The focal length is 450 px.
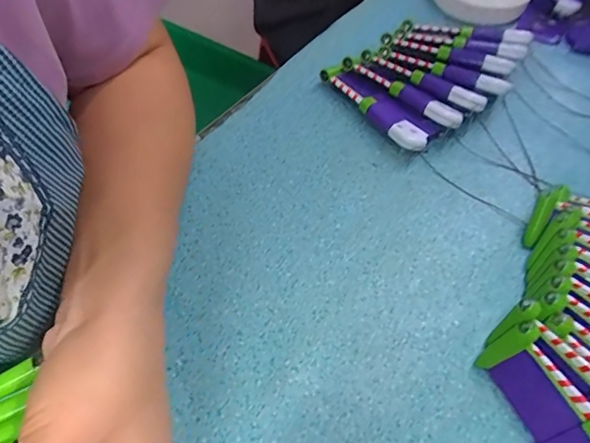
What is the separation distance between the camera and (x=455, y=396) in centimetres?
26.7

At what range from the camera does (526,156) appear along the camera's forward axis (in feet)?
1.263

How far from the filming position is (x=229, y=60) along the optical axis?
901mm

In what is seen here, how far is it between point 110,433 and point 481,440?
0.651ft

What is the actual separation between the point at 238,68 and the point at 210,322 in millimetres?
712

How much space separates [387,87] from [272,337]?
23.9 cm

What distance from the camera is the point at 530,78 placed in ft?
1.428

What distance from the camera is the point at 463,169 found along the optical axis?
1.230ft

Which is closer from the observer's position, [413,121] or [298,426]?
[298,426]

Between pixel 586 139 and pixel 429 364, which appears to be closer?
pixel 429 364

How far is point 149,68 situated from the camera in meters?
0.305

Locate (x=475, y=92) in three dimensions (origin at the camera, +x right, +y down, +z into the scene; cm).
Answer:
(15.2, -10.9, 37.9)

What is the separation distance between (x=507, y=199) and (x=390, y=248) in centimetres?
10.9

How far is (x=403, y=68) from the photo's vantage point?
408mm

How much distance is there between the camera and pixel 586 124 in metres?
0.428

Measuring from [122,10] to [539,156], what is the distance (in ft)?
1.104

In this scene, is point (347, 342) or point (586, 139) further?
point (586, 139)

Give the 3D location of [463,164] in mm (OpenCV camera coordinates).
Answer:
(142, -48, 379)

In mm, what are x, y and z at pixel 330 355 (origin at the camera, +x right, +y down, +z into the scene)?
(22, 83, 277)

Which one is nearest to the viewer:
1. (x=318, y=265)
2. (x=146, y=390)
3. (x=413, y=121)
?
(x=146, y=390)

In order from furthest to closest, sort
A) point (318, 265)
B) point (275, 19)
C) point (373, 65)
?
point (275, 19)
point (373, 65)
point (318, 265)

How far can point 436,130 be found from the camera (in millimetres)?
371

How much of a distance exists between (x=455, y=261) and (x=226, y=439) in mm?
191
